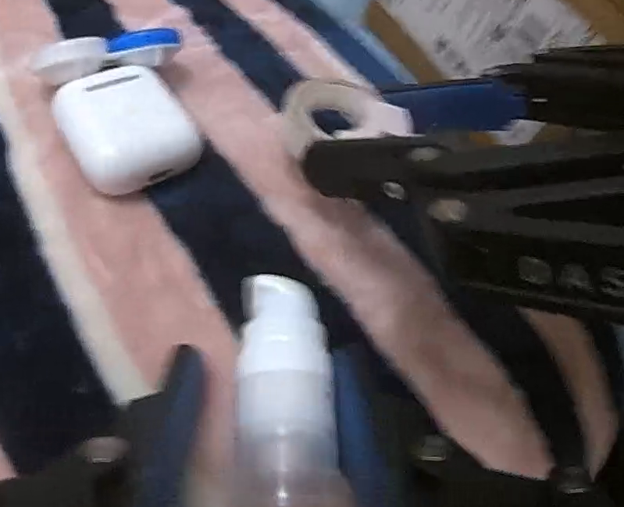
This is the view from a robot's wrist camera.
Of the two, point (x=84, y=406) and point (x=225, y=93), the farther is point (x=225, y=93).
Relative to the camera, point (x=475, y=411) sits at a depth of 14 centimeters.
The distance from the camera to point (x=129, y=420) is 9 centimeters.
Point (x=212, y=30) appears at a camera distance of 22 centimeters.
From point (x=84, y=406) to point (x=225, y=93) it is 14 centimeters.
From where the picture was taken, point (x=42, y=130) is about 15 centimeters away.
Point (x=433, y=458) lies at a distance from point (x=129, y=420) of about 6 centimeters.
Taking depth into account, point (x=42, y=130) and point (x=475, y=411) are 17 centimeters apart.
